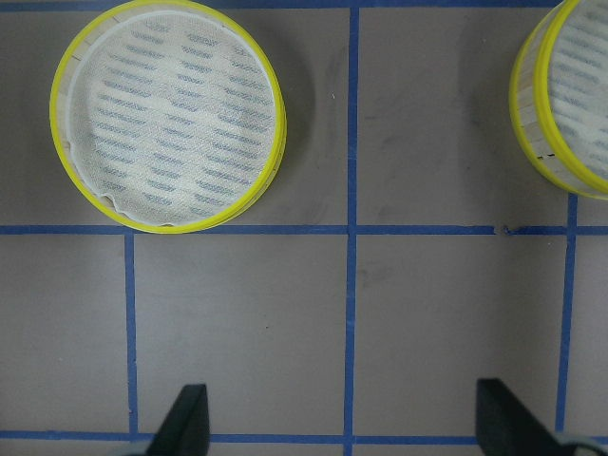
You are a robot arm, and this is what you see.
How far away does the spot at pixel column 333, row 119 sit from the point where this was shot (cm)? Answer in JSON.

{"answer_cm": 47}

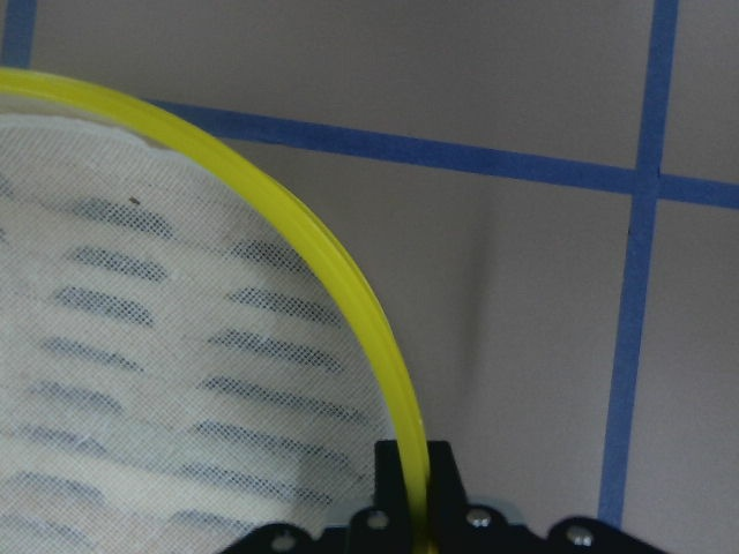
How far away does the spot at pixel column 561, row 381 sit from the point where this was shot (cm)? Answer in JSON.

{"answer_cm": 20}

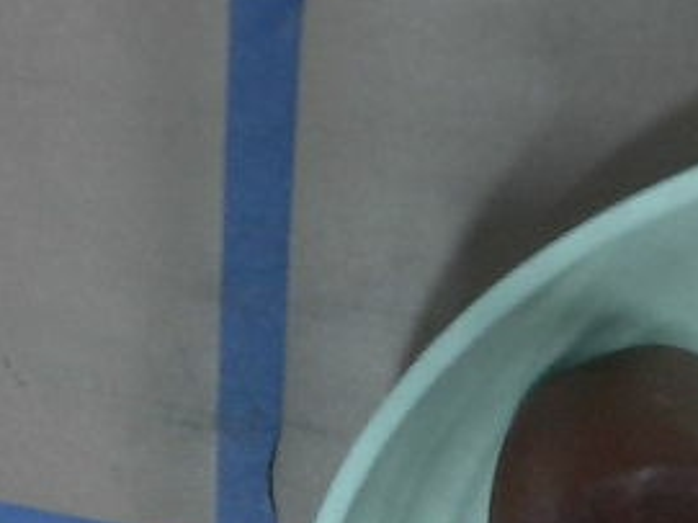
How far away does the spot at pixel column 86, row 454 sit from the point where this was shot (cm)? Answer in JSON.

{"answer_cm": 20}

